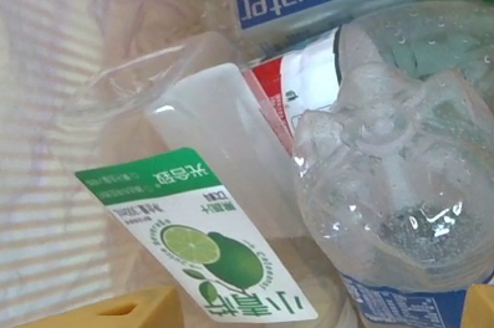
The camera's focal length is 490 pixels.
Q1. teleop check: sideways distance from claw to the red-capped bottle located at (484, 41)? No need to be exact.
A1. About 0.06 m to the right, I think.

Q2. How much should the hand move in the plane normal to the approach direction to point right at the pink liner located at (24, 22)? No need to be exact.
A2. It's 0.09 m to the left and 0.03 m up.

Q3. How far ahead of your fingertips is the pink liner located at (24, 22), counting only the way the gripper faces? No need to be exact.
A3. About 0.08 m along the axis.

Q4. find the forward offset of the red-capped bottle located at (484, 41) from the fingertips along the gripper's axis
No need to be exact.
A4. Roughly 0.10 m ahead of the tips.

